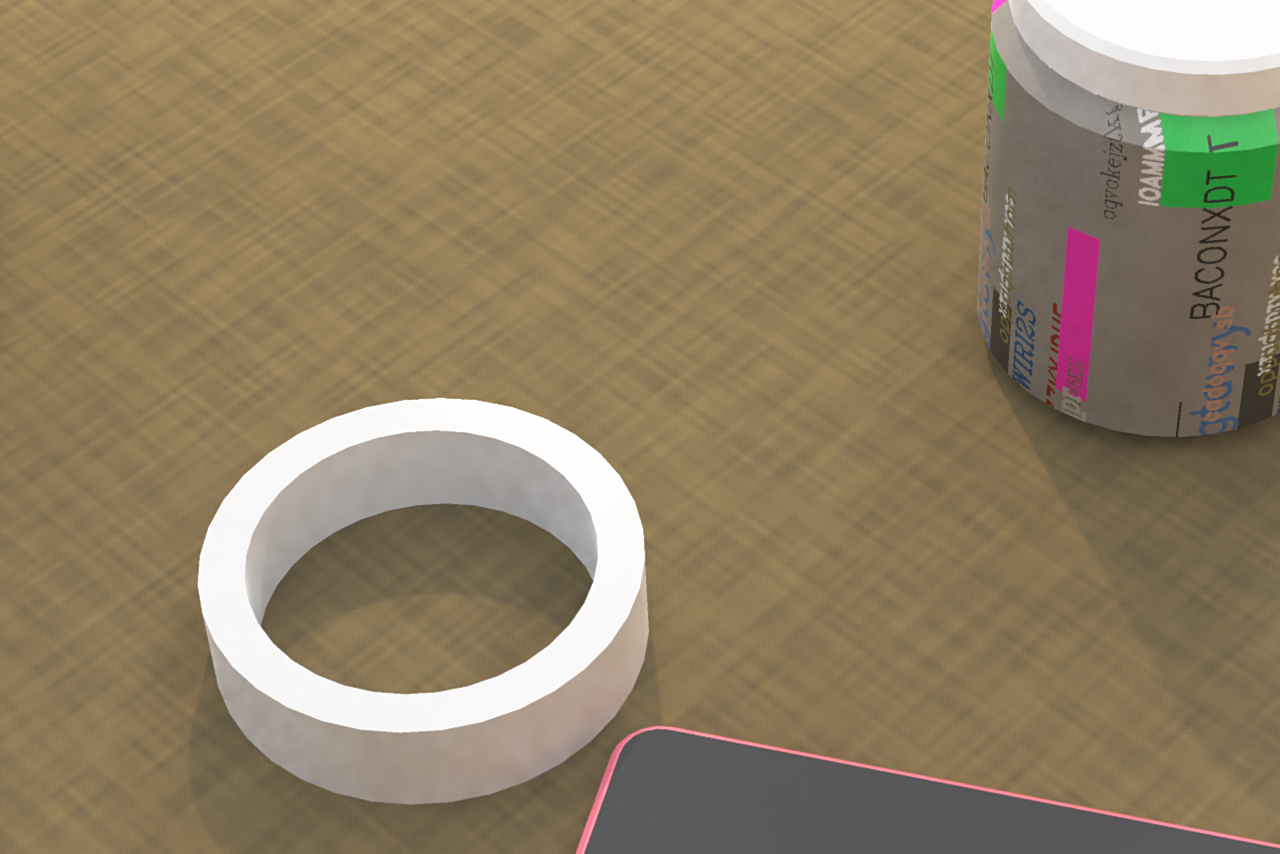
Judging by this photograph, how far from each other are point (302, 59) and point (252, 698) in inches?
9.23

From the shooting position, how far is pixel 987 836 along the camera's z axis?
633 millimetres

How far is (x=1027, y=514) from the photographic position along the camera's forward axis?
70.6cm

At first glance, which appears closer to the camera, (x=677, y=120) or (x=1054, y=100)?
(x=1054, y=100)

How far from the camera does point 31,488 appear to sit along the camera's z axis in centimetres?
72.3

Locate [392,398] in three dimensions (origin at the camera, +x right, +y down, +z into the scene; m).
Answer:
(-0.058, -0.007, 0.739)

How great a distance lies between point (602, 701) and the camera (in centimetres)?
66.1

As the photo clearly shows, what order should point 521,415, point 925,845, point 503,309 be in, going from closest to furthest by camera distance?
1. point 925,845
2. point 521,415
3. point 503,309

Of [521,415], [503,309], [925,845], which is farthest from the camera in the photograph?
[503,309]

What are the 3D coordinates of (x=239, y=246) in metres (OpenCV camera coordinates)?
(-0.100, -0.045, 0.779)

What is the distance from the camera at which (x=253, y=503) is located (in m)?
0.68

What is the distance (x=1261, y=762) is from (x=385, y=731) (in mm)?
182

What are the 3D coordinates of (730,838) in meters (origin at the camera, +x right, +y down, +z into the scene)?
(0.018, 0.083, 0.636)

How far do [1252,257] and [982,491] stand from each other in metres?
0.08

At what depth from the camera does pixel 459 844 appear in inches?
25.49

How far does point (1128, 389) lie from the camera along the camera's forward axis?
70.4 cm

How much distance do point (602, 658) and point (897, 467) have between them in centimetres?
10.1

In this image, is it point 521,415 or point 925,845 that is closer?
point 925,845

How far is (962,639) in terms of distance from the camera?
0.68m

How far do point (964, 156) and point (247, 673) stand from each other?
0.25 metres

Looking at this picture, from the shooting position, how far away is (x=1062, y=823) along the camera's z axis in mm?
635

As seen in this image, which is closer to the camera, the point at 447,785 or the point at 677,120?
the point at 447,785

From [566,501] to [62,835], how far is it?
0.429 ft
